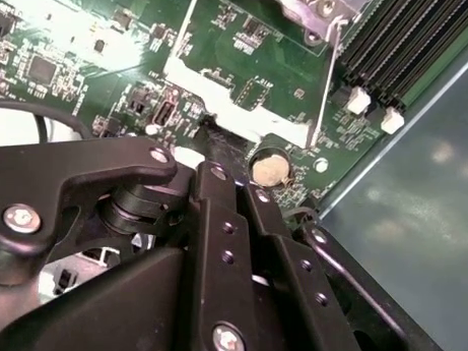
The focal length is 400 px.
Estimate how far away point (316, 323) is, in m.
0.076
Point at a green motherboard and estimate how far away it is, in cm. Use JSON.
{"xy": [70, 40], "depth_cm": 17.9}
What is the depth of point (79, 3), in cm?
17.0
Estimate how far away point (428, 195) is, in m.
0.168
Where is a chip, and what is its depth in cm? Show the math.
Location: (41, 71)
Edge pixels: (30, 65), (52, 76)
Apparent size = sqrt((52 - 30)^2 + (76 - 65)^2) = 25 px
True size: about 1.1 cm
Distance from the camera = focal length * true size / apparent size = 400 * 1.1 / 25 = 17.6 cm
